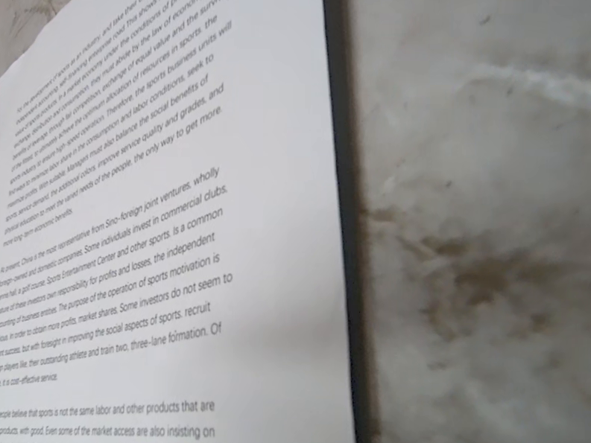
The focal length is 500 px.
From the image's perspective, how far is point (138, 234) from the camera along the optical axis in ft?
0.540

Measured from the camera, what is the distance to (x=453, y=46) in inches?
4.82

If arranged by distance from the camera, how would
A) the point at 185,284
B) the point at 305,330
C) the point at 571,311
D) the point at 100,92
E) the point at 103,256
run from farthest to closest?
1. the point at 100,92
2. the point at 103,256
3. the point at 185,284
4. the point at 305,330
5. the point at 571,311

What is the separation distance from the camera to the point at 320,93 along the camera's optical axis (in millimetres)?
139

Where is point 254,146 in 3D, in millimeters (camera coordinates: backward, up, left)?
(-147, 19, 13)

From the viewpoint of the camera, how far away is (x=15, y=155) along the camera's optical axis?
0.794ft

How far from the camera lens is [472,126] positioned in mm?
115

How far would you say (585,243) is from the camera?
98 millimetres

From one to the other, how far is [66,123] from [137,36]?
0.170 ft

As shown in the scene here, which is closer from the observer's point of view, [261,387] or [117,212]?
[261,387]

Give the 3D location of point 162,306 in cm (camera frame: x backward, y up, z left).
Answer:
(-14.9, -2.5, 4.2)

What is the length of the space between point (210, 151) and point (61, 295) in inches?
3.34

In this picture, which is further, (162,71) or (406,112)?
(162,71)

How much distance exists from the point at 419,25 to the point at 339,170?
1.34 inches

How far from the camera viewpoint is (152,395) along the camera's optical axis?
141mm

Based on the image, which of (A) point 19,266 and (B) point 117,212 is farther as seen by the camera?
(A) point 19,266

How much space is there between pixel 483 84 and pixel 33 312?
0.577 ft

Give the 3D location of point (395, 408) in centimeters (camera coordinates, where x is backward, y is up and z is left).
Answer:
(-10.5, -3.6, -1.9)

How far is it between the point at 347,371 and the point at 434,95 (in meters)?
0.059

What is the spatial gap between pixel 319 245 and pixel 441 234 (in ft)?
0.091

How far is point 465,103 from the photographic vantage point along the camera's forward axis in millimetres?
117

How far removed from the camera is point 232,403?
12.6 centimetres

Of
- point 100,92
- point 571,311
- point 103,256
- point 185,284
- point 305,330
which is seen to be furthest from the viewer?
point 100,92
